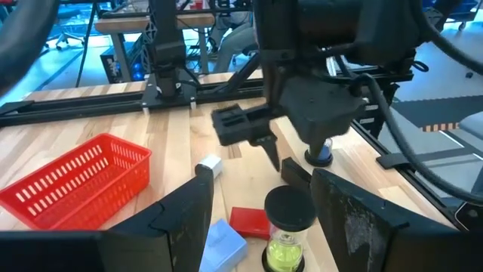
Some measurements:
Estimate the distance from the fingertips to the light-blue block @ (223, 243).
~7.1 inches.

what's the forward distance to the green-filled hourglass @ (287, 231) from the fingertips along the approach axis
~2.6 inches.

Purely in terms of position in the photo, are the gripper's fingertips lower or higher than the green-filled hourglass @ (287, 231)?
Higher.

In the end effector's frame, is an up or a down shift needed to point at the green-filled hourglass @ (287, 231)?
Down.

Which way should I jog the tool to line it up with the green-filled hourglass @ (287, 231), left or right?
Right.

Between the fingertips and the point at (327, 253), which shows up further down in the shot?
The point at (327, 253).

